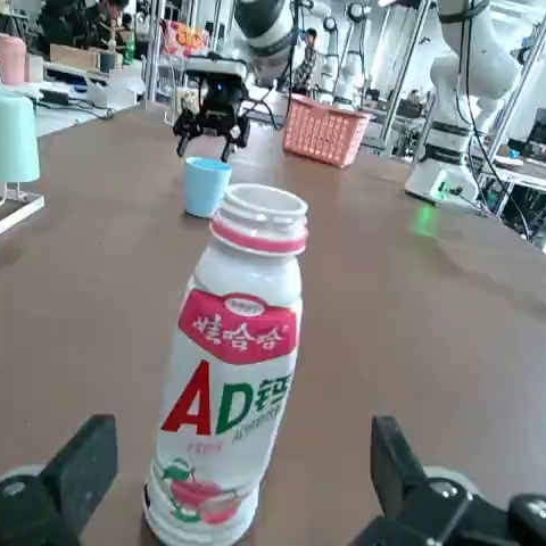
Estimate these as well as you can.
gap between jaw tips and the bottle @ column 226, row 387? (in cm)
3.5

